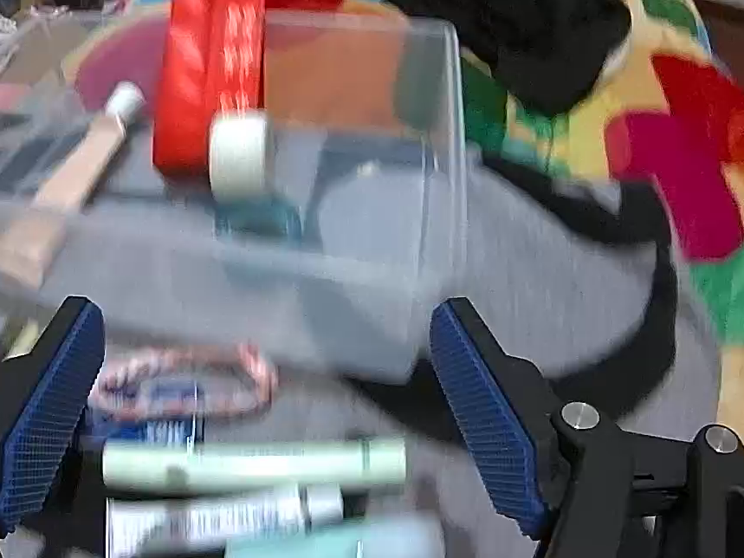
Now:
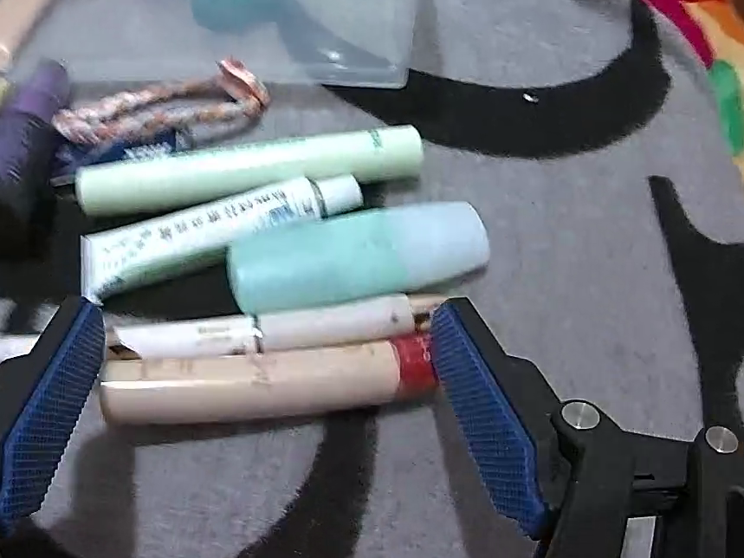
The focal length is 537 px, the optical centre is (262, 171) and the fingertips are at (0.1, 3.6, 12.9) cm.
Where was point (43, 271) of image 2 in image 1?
[68, 519]
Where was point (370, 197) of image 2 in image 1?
[352, 507]
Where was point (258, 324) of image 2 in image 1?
out of view
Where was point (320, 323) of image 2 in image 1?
out of view
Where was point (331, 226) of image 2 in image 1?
[313, 539]
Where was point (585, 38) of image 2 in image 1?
[600, 309]
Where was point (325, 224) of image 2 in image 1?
[308, 537]
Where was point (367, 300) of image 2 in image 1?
out of view
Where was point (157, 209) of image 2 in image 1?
[169, 494]
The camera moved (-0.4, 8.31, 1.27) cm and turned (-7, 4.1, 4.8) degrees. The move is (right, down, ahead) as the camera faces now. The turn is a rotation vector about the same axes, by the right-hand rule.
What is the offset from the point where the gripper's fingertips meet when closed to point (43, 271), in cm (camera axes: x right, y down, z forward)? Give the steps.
Same point in image 1: (68, 519)
Lens distortion: too large to triangulate
Depth ≈ 15.4 cm
Right of the camera ≈ -6.8 cm
Down from the camera ≈ 3.1 cm
From the fingertips = (right, down, depth) − fingertips = (-6.8, 3.1, 15.4) − (0.1, 3.6, 12.9) = (-6.9, -0.5, 2.5) cm
Between the fingers? no
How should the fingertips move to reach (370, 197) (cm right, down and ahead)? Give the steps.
Same point in image 1: (352, 507)
Lens distortion: too large to triangulate
Depth ≈ 16.5 cm
Right of the camera = (x − centre x) × depth ÷ focal length = (370 − 262) × 16.5 ÷ 537 = 3.3 cm
Down from the camera = (y − centre y) × depth ÷ focal length = (197 − 171) × 16.5 ÷ 537 = 0.8 cm
From the fingertips = (right, down, depth) − fingertips = (3.3, 0.8, 16.5) − (0.1, 3.6, 12.9) = (3.2, -2.8, 3.6) cm
Between the fingers? no
